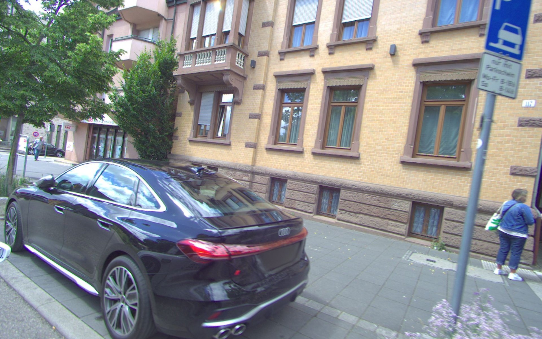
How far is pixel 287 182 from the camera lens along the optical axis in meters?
9.78

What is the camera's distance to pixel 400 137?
25.5 ft

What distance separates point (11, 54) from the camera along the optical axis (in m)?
7.37

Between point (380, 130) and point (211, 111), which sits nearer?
point (380, 130)

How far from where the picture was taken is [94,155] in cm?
2008

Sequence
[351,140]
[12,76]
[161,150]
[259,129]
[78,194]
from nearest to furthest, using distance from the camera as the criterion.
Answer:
[78,194], [12,76], [351,140], [259,129], [161,150]

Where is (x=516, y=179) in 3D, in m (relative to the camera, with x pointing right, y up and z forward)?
(5.56, -0.05, 6.35)

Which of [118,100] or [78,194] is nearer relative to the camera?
[78,194]

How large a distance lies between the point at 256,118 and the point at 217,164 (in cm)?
248

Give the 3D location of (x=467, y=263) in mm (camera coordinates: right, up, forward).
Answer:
(4170, -1774, 5954)

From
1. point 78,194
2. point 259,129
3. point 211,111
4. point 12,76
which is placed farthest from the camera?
point 211,111

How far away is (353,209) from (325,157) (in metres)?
1.83

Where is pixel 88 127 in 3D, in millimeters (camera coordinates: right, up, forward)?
(-13280, 3452, 20110)

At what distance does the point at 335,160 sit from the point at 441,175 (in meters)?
2.90

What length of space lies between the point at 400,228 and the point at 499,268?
7.78ft

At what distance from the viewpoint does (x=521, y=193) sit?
517cm

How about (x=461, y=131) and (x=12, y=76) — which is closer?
(x=12, y=76)

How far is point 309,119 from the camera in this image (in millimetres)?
9427

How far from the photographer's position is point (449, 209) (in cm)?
696

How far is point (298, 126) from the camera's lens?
33.3 feet

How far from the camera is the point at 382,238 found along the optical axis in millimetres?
7549

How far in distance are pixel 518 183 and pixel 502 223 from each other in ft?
5.50

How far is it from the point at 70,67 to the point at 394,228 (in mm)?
8894
